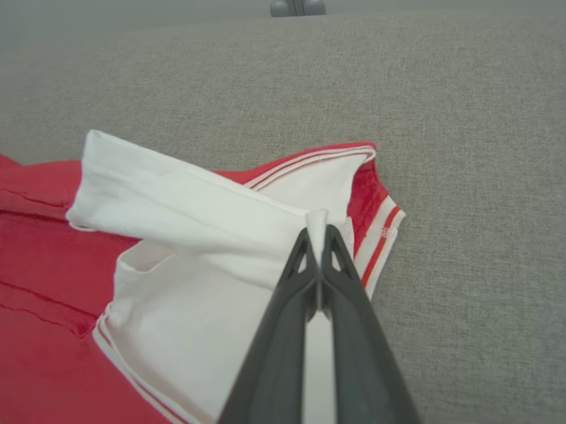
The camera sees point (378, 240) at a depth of 15.7 centimeters.
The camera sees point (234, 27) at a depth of 30.2 centimeters.
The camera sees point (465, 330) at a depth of 13.6 centimeters.
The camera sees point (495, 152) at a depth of 17.3 centimeters.
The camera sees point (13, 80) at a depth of 34.5 centimeters.
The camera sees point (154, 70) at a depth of 28.8 centimeters.
